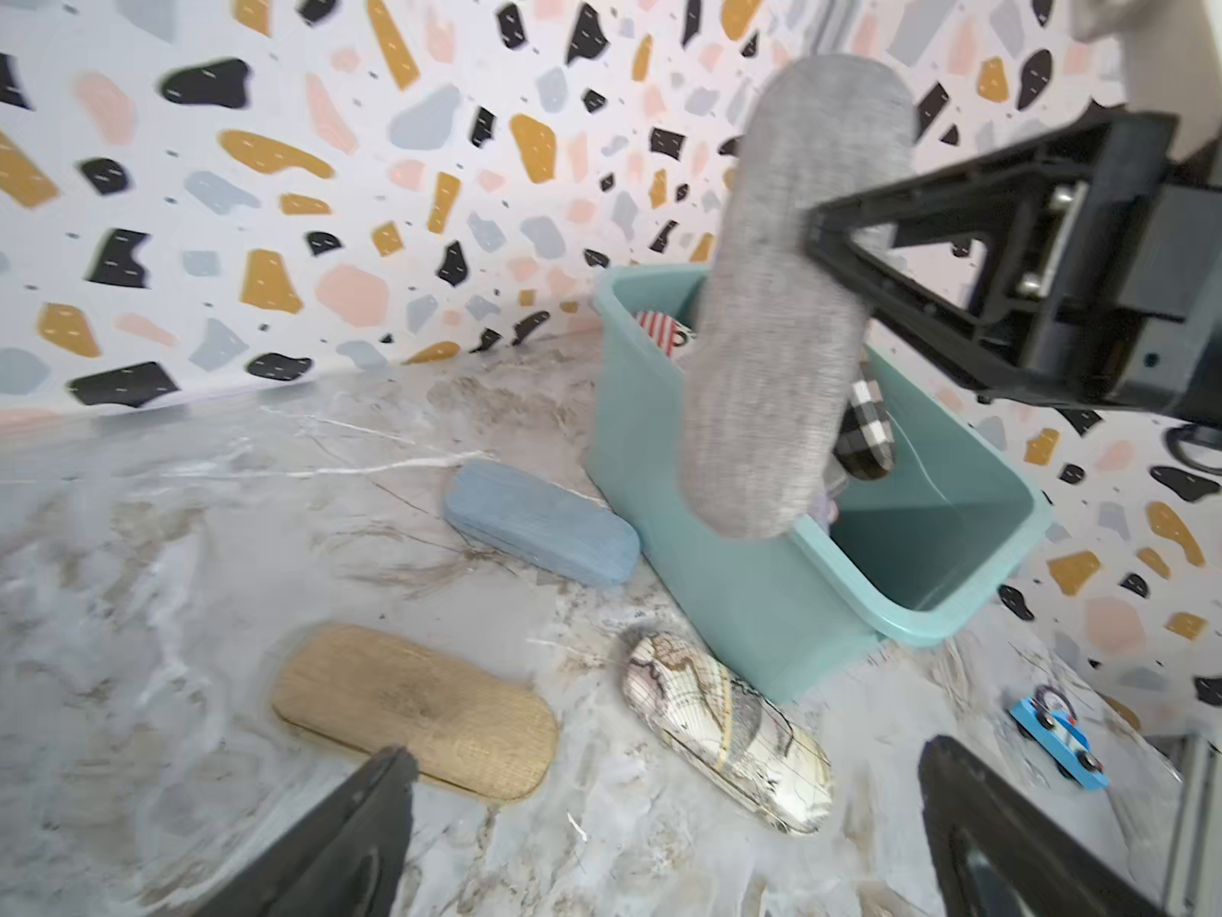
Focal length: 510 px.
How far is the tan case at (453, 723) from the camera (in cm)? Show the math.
Real size ~ 15.7 cm
Edge pixels: (292, 658), (550, 762)
Size in the image = sqrt((550 - 292)**2 + (762 - 658)**2) = 278 px
Depth = focal length * real size / size in the image = 510 * 15.7 / 278 = 28.8 cm
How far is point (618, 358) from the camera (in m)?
0.378
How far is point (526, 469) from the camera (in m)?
0.472
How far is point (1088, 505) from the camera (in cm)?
53.9
